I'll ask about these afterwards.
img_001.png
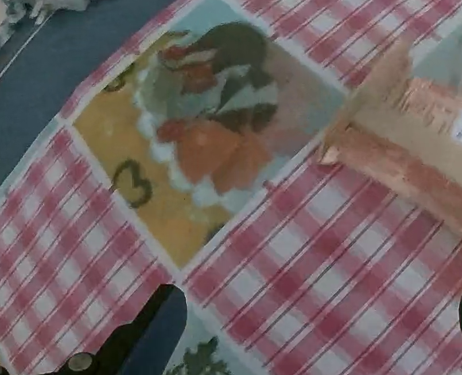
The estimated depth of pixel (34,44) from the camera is 0.241 m.
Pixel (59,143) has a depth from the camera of 0.206 m.
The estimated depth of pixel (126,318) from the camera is 0.168 m.
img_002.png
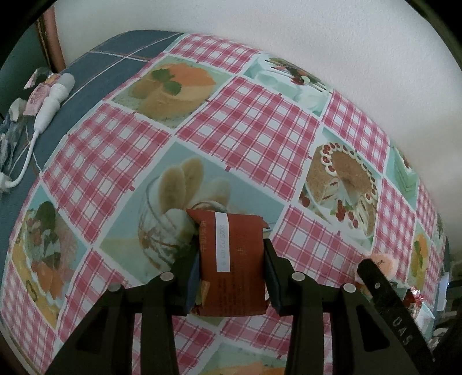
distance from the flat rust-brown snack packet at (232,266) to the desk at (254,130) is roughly 0.133 m
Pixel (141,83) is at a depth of 0.175 m.
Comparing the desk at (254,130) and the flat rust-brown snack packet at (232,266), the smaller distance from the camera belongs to the flat rust-brown snack packet.
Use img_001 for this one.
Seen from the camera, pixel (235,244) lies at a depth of 0.166 m.
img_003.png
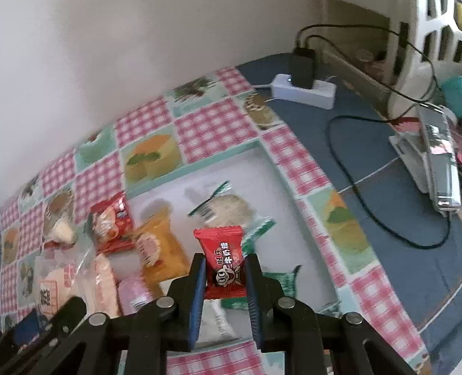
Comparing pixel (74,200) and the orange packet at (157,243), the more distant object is pixel (74,200).
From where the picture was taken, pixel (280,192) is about 0.282 m away.
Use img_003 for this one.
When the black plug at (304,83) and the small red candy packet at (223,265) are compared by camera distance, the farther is the black plug.
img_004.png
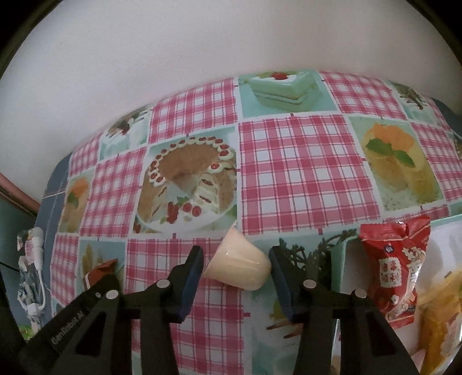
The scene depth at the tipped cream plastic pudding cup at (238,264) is 0.097 m.
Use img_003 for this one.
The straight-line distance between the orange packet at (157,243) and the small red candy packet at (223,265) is 0.146 m.
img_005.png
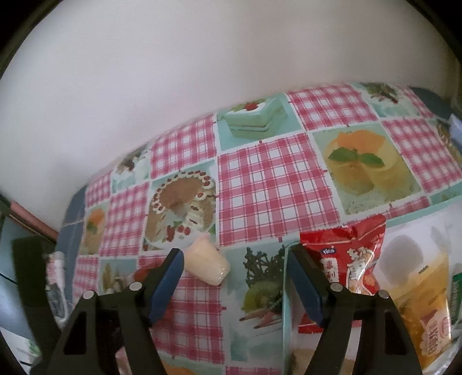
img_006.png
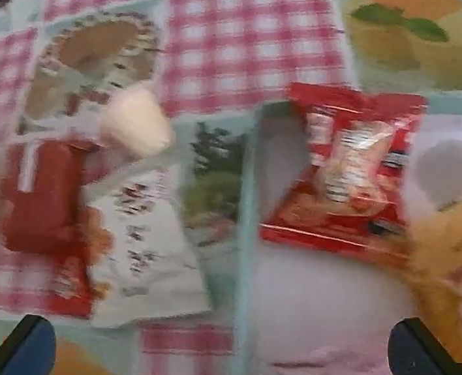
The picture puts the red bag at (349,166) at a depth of 0.171 m.
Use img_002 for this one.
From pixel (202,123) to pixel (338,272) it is 0.198 m.
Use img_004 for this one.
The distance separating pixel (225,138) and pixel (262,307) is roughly 0.163 m.
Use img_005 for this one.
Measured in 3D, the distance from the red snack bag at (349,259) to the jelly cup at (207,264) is 0.110 m.
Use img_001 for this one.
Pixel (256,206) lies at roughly 0.168 m from the camera.
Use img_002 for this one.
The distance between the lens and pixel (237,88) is 0.185 m.
